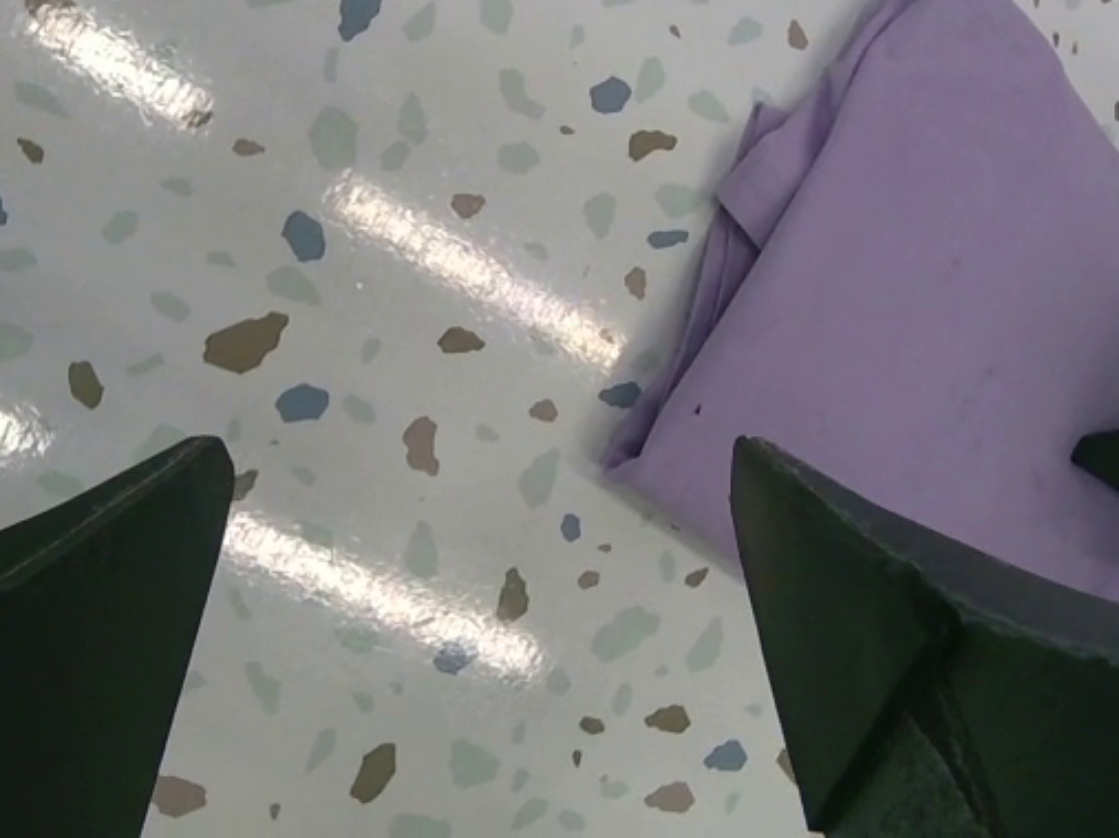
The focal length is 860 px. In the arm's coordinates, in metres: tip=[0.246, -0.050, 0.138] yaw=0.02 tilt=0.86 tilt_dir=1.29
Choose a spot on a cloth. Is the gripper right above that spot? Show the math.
Cloth: pixel (947, 287)
Where the gripper would land: (358, 380)
Error right in the image ≈ 0.221 m
Error up in the image ≈ 0.031 m
Image right, in the arm's axes = (cos(yaw), sin(yaw)) = (cos(0.02), sin(0.02)) = (1.000, 0.020)
Image up, in the arm's axes = (-sin(yaw), cos(yaw)) = (-0.020, 1.000)
Move = error right * image right + error up * image up = 0.221 * (1.000, 0.020) + 0.031 * (-0.020, 1.000) = (0.220, 0.035) m
Target = tip + move = (0.246, -0.050) + (0.220, 0.035) = (0.466, -0.015) m
Distance to move = sqrt(0.220^2 + 0.035^2) = 0.223 m
Lined up (within 0.02 m)? 0.223 >= 0.02, so no
